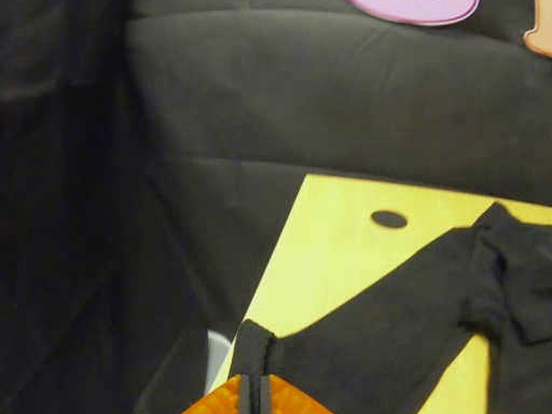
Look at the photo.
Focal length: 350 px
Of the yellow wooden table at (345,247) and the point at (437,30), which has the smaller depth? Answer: the yellow wooden table at (345,247)
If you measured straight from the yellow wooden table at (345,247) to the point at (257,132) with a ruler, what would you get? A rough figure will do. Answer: 36 centimeters
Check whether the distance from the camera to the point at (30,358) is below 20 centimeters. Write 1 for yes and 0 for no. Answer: 0
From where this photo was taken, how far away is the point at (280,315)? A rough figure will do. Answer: 28 centimeters
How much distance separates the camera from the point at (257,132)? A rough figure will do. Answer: 65 centimeters
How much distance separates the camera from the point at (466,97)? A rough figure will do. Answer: 53 centimeters
